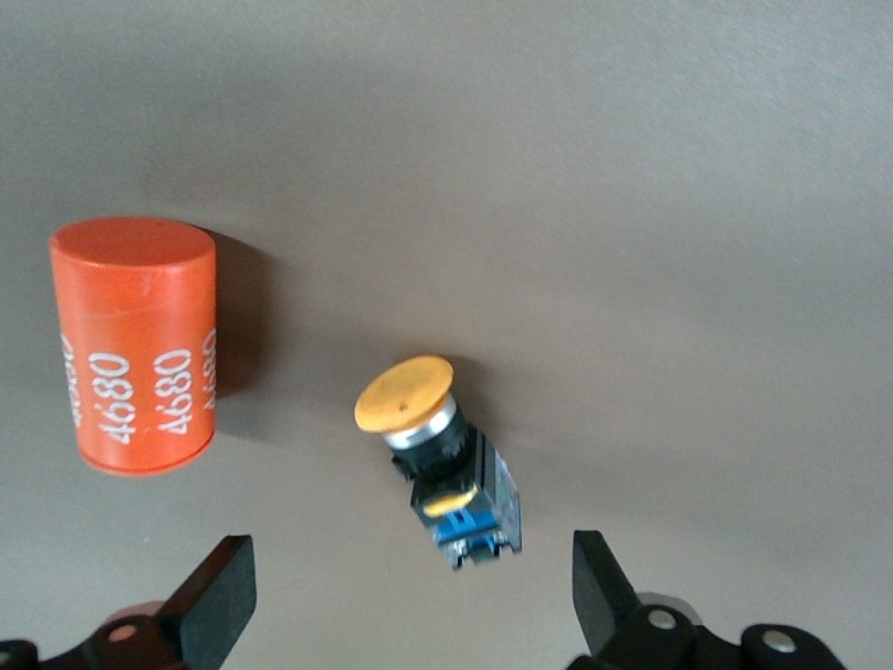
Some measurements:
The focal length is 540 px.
Query: Counting the yellow button seen at (408, 394) and the orange cylinder seen at (134, 278), how many lie further right in the image than the orange cylinder seen at (134, 278): none or one?
Result: one
Query: Suppose the orange cylinder seen at (134, 278) is slid to the right in the camera's view while the gripper stays still. Relative to the gripper, is the orange cylinder seen at (134, 278) moving toward it or away from it?
Result: toward it
Query: Sliding a ruler held flat across the picture from its top edge downward, which of the orange cylinder seen at (134, 278) or the yellow button seen at (408, 394) does the ruler reach first?
Result: the orange cylinder
